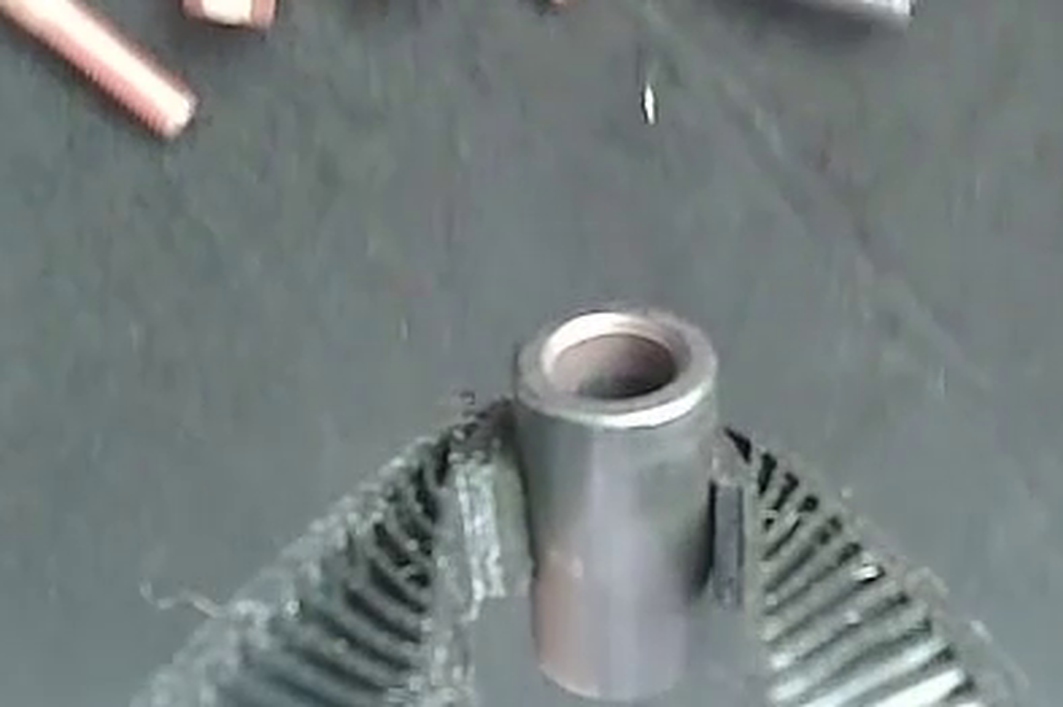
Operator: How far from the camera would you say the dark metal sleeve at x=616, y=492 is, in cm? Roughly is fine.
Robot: 11 centimetres
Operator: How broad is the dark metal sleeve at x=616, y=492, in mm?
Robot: 18 millimetres
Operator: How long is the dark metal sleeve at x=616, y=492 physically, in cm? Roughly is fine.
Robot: 4 centimetres
